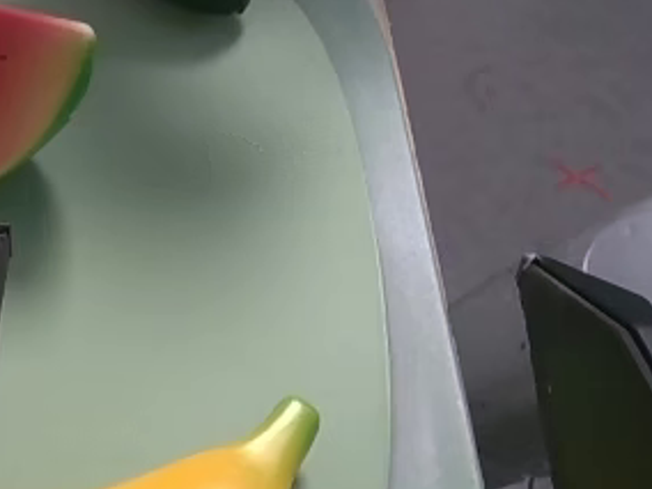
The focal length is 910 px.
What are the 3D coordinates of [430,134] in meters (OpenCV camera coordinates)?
(0.162, -0.176, 1.485)

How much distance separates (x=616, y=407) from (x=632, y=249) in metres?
0.373

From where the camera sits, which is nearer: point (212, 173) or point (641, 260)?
point (212, 173)

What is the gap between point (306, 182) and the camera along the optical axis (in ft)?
0.940

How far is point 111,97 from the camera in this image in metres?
0.300

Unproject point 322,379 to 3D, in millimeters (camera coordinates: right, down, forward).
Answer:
(-2, 35, 239)

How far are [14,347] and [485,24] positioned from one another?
1.561m

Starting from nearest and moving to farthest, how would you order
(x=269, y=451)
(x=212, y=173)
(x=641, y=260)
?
(x=269, y=451) → (x=212, y=173) → (x=641, y=260)

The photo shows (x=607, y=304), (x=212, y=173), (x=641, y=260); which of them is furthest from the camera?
(x=641, y=260)

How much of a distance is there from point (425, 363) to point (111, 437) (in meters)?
0.085

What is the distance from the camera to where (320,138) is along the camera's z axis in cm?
30.0

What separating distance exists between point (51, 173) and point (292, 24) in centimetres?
11.5

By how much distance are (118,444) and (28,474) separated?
0.023 m

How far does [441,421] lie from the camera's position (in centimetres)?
23.6

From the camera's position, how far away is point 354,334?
0.819 ft

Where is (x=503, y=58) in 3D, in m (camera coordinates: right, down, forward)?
(0.303, -0.324, 1.628)

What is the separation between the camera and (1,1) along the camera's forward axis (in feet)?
1.071

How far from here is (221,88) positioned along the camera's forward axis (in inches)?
12.20

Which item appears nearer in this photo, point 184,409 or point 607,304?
point 607,304

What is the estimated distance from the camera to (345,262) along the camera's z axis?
0.266 m

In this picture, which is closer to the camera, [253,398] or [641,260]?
[253,398]

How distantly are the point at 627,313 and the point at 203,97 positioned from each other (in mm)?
219

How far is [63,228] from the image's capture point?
26.1 cm
